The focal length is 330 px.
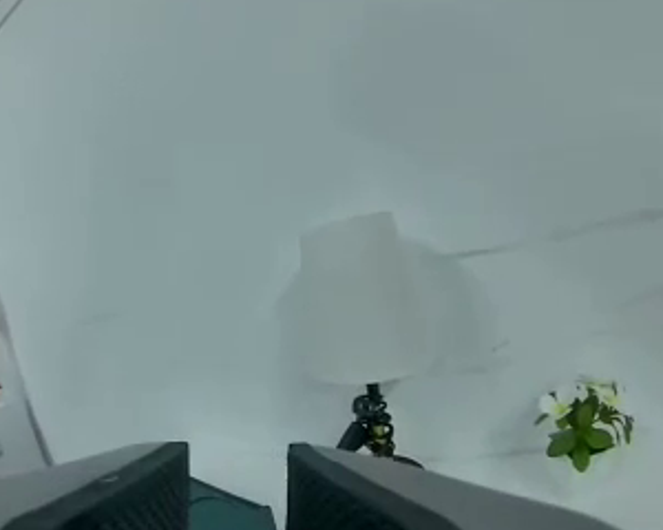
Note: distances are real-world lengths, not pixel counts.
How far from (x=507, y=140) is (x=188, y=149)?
0.509 meters

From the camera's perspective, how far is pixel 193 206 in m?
0.559

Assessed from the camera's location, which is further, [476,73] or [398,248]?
[476,73]

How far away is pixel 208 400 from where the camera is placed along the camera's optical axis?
1.944ft

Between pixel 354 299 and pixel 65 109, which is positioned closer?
pixel 354 299

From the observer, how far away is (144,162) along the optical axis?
57.4 centimetres

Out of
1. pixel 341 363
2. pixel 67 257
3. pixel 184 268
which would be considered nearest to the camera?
pixel 341 363

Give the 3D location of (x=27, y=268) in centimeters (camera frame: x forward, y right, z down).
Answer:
(70.9, -87.5, 0.5)

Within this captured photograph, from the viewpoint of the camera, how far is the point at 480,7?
0.420 m

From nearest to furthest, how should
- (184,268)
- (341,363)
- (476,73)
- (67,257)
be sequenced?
(341,363) < (476,73) < (184,268) < (67,257)

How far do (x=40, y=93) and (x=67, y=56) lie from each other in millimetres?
146

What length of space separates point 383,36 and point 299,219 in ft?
1.012

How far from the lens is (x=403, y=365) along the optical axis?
0.348 metres

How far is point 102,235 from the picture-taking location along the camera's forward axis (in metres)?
0.620

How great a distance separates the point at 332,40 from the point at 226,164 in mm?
265

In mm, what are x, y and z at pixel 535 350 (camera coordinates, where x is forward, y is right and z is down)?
(443, 286, 112)

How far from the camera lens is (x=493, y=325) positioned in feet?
1.517

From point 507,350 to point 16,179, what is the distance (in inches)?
49.16

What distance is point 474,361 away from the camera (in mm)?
471

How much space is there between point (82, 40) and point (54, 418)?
1137 mm

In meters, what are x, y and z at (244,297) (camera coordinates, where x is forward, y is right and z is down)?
(0.552, -0.147, 0.055)

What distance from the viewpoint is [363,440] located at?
0.416 metres
